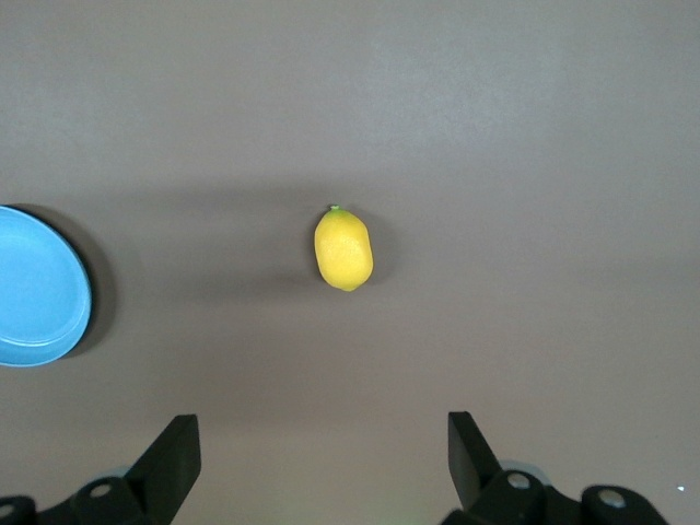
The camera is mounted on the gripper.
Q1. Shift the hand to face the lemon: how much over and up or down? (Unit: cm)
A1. Right 0.2 centimetres; up 5.3 centimetres

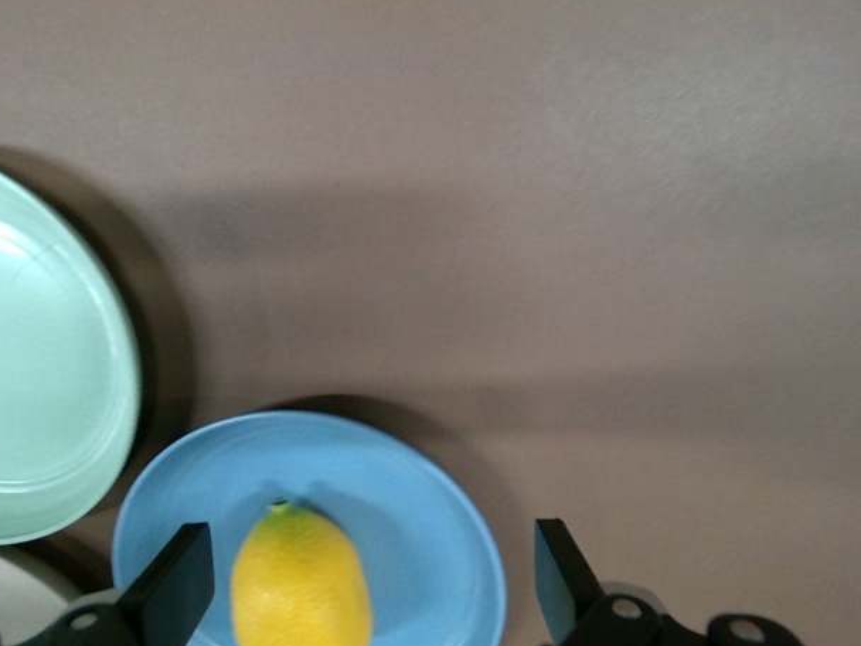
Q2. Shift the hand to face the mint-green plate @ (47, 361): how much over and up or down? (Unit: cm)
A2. Left 17.1 centimetres; up 3.0 centimetres

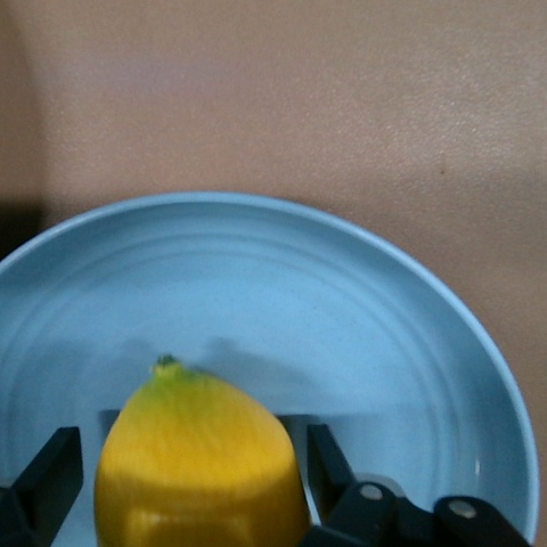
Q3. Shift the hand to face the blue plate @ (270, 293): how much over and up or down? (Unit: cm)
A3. Right 2.6 centimetres; up 5.6 centimetres

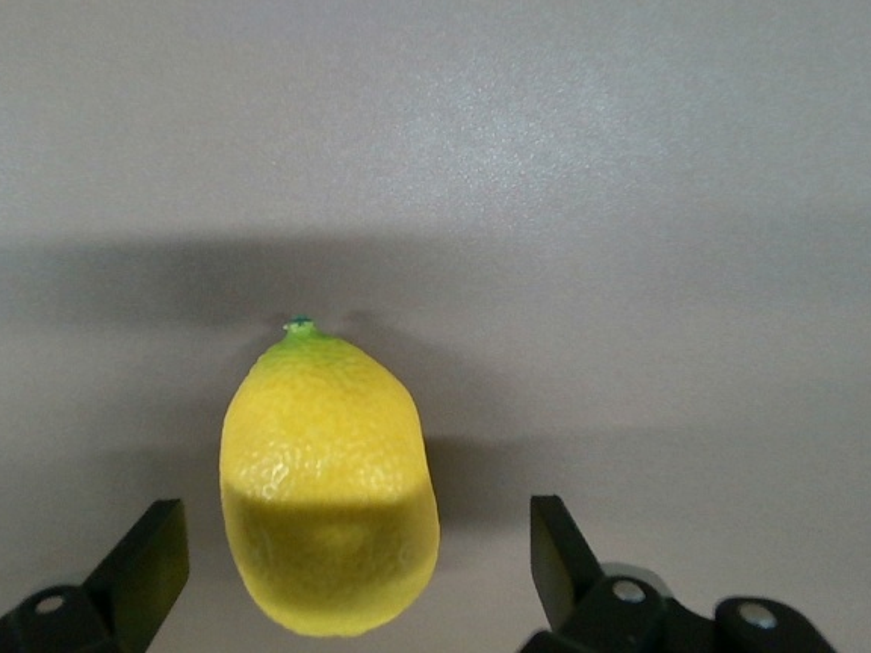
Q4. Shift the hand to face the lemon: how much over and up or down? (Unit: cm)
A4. Left 0.8 centimetres; up 1.3 centimetres

